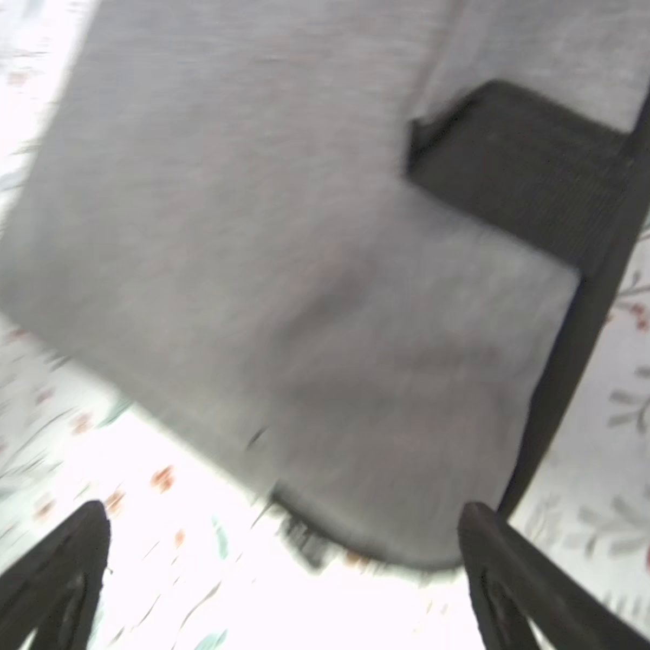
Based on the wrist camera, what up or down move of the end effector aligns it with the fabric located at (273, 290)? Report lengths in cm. 3.1 up
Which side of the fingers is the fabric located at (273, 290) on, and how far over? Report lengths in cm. 0.6 left
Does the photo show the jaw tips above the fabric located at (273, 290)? no
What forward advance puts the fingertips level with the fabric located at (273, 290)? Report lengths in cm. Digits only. 7.8
